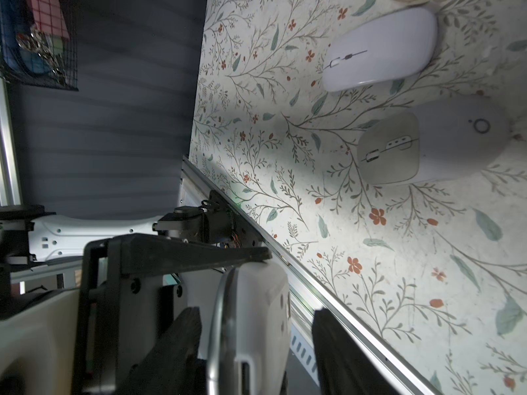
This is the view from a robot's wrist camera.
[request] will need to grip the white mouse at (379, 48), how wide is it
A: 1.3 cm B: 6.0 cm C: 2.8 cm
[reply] B
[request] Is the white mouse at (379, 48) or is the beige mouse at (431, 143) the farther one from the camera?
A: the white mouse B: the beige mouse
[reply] A
